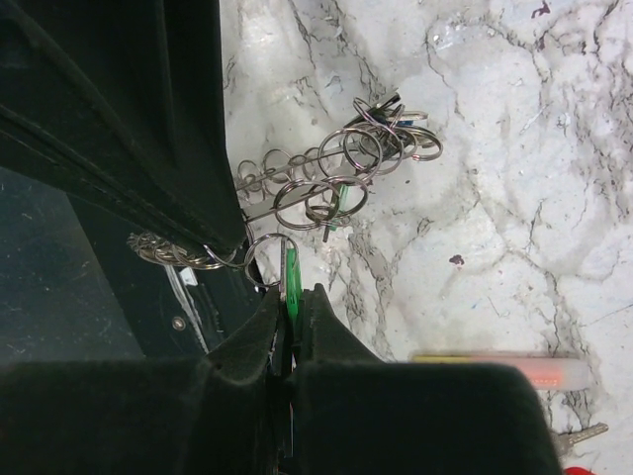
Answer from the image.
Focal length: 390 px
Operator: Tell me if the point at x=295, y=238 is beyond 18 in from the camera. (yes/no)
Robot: No
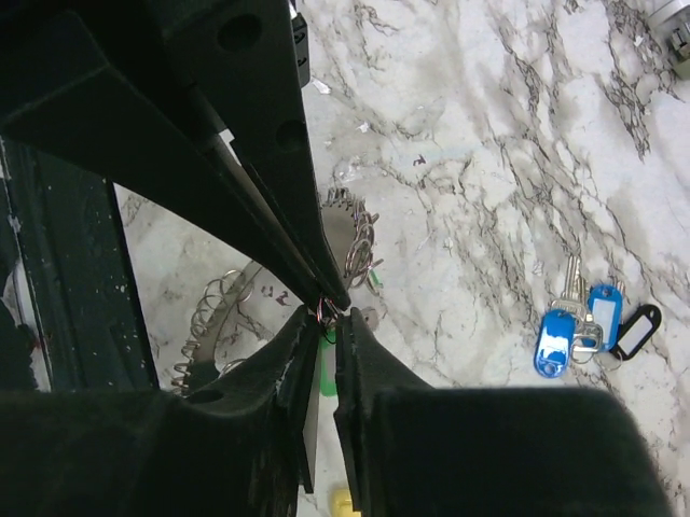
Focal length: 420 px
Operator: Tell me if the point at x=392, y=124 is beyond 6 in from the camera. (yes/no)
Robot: Yes
